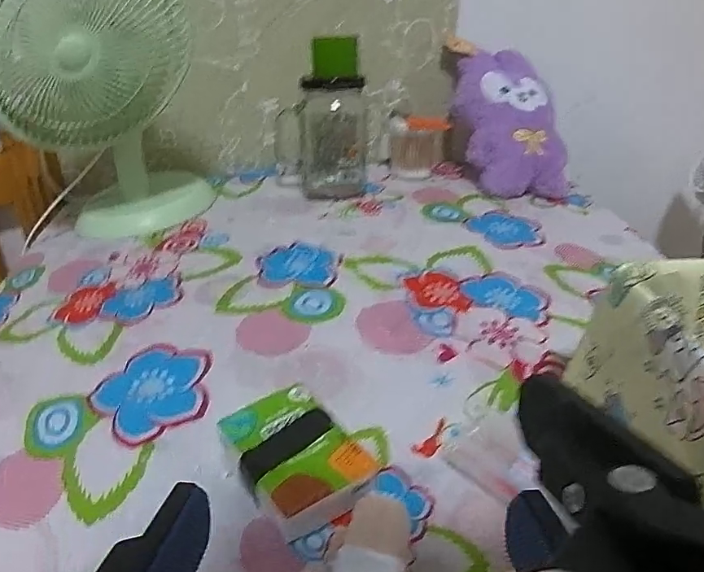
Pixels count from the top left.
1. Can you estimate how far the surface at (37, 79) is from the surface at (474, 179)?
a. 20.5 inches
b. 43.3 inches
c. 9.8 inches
a.
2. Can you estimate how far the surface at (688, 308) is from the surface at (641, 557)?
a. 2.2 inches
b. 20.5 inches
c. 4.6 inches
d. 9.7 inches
d.
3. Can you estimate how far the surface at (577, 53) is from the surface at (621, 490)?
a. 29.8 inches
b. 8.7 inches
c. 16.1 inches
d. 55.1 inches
a.
